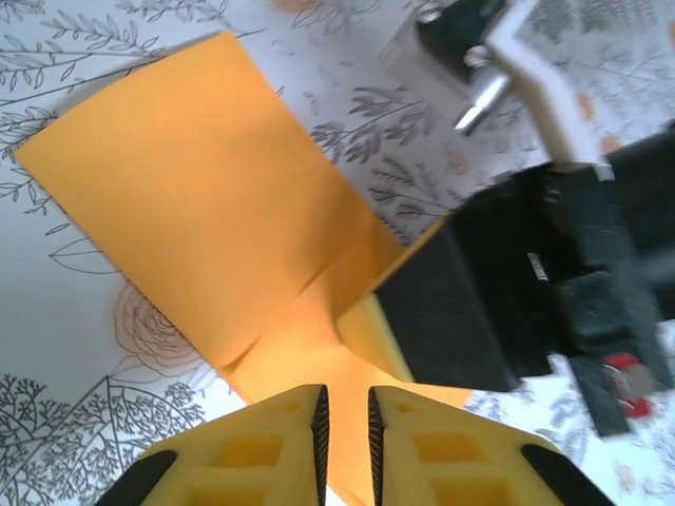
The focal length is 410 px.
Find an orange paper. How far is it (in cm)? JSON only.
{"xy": [184, 166], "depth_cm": 16.2}
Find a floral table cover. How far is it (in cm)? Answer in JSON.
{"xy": [101, 380], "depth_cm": 13.9}
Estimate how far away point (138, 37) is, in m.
0.166
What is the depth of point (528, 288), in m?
0.127
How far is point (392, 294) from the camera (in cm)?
13.8
